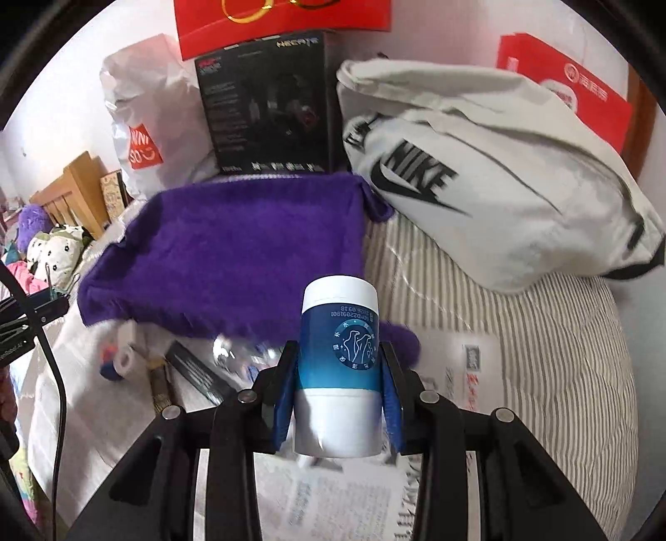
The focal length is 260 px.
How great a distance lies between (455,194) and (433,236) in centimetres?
6.4

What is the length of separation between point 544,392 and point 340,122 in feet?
1.36

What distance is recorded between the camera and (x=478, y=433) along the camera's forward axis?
0.195ft

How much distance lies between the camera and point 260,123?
0.32m

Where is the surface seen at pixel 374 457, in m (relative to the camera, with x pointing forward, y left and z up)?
(0.146, -0.025, -0.121)

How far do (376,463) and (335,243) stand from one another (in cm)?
21.4

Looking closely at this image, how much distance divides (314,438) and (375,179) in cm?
29.0

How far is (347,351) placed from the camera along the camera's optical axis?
9.2 cm

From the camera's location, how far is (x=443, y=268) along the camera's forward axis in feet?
0.84

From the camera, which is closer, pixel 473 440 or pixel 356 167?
pixel 473 440

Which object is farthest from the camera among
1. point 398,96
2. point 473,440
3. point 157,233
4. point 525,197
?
point 157,233

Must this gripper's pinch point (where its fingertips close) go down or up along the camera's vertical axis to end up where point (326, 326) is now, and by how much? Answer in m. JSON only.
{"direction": "up", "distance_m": 0.019}

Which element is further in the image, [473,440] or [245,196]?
[245,196]

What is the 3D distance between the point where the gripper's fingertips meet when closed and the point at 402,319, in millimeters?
105

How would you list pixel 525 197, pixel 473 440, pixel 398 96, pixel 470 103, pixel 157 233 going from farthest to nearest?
1. pixel 157 233
2. pixel 398 96
3. pixel 470 103
4. pixel 525 197
5. pixel 473 440

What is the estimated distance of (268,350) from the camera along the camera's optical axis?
170 millimetres

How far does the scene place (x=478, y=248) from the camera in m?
0.21

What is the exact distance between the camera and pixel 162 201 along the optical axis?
328 millimetres

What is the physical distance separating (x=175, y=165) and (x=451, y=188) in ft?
1.39

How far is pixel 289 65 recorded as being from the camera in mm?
243

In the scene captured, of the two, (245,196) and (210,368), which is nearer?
(210,368)

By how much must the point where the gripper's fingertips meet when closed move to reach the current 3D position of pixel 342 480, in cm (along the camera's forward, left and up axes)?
(0.8, -0.2, -9.8)

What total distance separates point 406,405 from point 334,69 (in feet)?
1.23

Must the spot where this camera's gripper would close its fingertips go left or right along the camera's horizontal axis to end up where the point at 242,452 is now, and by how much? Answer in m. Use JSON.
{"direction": "left", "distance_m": 0.025}

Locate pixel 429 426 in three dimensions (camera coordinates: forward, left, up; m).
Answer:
(0.063, -0.027, -0.042)

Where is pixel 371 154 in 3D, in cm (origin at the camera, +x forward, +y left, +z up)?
(28.9, -4.2, 16.1)

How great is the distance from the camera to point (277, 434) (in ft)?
0.21
